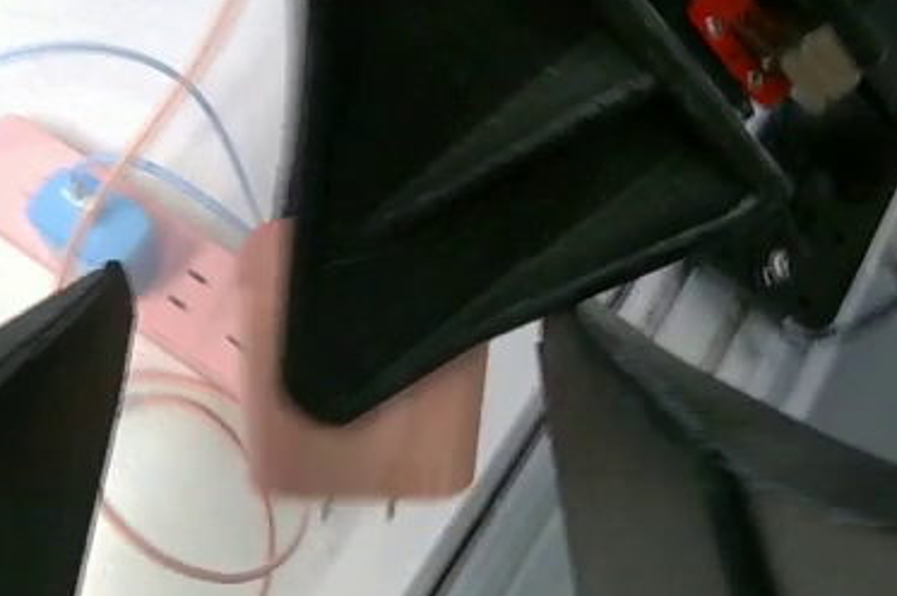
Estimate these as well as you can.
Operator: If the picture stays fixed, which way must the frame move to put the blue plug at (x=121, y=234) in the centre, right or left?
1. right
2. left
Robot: 2
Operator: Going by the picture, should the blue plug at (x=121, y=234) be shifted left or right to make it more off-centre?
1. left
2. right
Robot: 1
